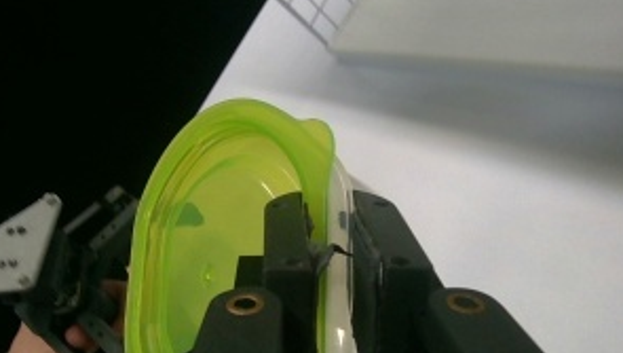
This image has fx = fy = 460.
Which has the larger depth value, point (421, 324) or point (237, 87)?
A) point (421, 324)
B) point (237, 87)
B
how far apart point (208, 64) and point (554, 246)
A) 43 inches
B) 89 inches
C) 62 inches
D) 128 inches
A
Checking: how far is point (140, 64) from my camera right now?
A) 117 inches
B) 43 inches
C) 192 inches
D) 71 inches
B
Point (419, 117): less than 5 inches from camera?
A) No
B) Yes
A
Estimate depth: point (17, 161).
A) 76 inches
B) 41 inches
B
